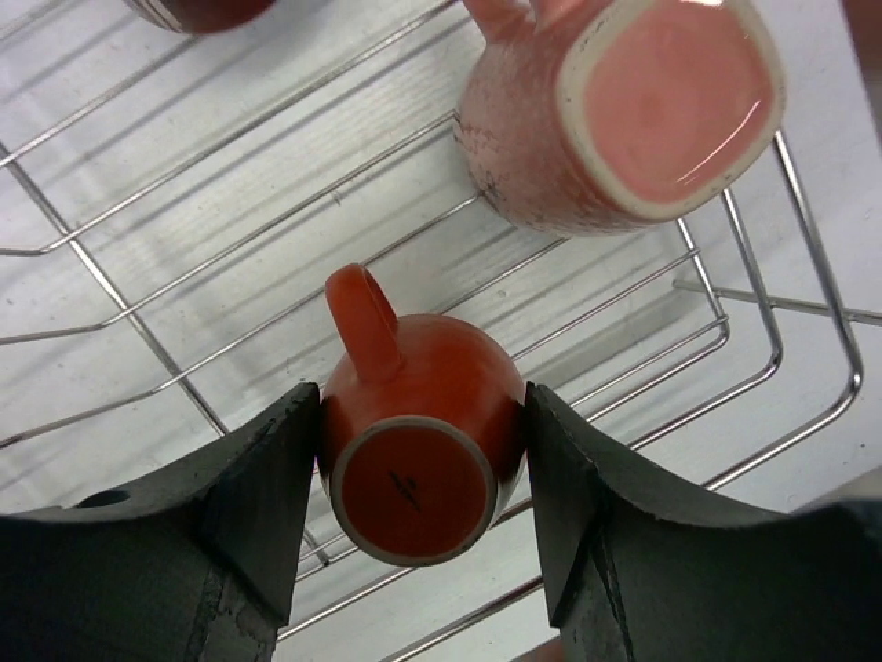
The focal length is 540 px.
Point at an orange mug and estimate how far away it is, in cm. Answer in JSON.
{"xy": [421, 451], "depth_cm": 11.9}
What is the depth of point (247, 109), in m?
0.201
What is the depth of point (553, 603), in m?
0.116
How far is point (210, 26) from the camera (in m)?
0.155
